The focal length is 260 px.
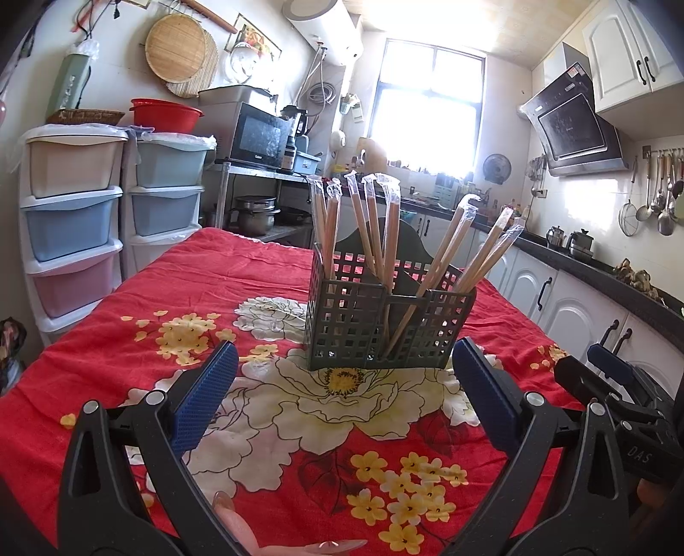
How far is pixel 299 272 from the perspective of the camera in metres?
0.517

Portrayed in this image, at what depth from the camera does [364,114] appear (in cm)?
230.1

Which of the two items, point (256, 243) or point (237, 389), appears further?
point (256, 243)

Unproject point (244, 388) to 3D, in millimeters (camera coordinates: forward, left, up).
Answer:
(210, 87, -104)

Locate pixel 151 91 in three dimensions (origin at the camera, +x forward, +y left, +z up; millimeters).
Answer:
(688, 798, 764)

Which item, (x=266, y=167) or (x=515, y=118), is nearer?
(x=266, y=167)

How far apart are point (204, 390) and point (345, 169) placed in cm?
254.0

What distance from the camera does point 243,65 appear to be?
3.555 feet

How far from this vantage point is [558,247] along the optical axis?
113.3 cm

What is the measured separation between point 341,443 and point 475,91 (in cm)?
310.5

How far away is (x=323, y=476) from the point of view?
0.476 ft

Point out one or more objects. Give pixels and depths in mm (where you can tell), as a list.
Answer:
- red basin [167, 113]: 612 mm
- microwave [257, 135]: 1032 mm
- dark green lattice caddy [385, 325]: 260 mm
- bright window [428, 124]
- red floral tablecloth [214, 282]: 393 mm
- range hood [573, 128]

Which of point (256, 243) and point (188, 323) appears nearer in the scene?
point (188, 323)

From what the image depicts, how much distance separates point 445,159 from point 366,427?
264.6 cm

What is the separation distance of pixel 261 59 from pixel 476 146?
2.090m

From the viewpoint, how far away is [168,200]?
72.1 centimetres

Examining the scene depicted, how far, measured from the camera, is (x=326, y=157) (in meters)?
2.229

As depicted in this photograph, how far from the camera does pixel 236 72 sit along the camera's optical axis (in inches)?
43.12
